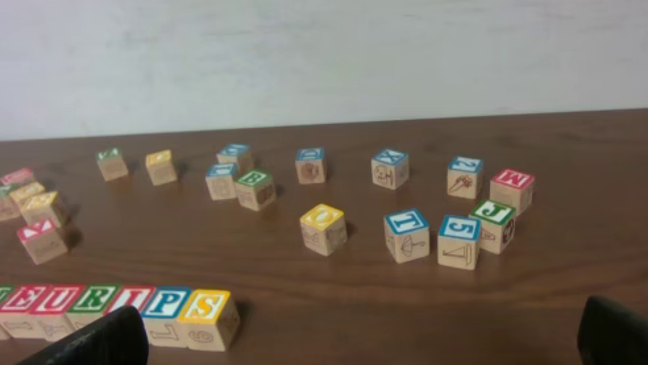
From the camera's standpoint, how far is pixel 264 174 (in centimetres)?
46.1

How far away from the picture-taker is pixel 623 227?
354 mm

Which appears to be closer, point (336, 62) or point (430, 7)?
point (430, 7)

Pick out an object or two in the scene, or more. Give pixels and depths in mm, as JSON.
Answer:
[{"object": "plain white wall", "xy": [358, 30], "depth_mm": 567}]

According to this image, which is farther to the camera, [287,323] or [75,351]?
[287,323]

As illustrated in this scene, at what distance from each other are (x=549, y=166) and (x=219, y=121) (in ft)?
1.542

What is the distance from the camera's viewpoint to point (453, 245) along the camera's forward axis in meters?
0.331

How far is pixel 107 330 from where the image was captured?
8.4 centimetres

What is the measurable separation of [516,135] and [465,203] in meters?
0.172

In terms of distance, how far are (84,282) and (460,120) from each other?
1.585 ft

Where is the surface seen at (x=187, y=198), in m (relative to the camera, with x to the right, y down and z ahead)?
(-0.156, 0.018, 0.506)

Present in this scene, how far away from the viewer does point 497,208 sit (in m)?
0.351

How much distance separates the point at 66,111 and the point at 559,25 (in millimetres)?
739

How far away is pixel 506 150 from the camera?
0.498 m

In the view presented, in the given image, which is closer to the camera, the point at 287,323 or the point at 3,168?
the point at 287,323

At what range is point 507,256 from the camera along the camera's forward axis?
0.345 meters

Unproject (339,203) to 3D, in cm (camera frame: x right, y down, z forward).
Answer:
(1.7, 2.2, 44.9)

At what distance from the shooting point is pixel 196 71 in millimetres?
637
